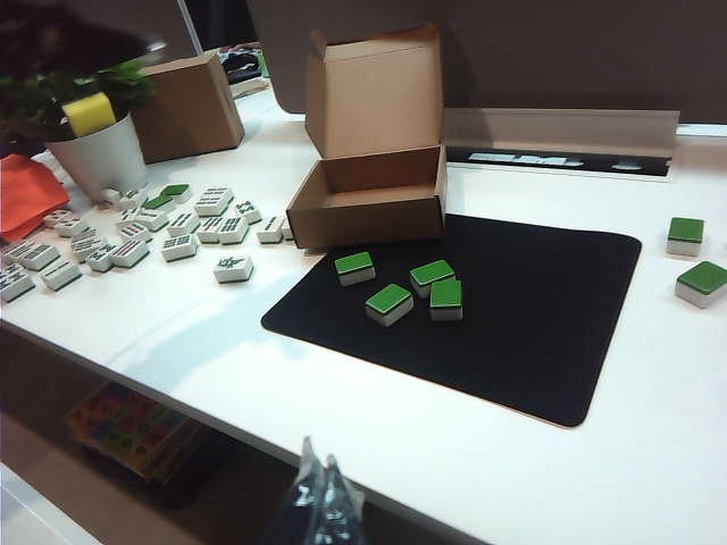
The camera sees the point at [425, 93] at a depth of 817 mm.
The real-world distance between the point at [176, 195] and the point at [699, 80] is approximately 833 mm.
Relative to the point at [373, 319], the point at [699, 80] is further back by 155 mm.
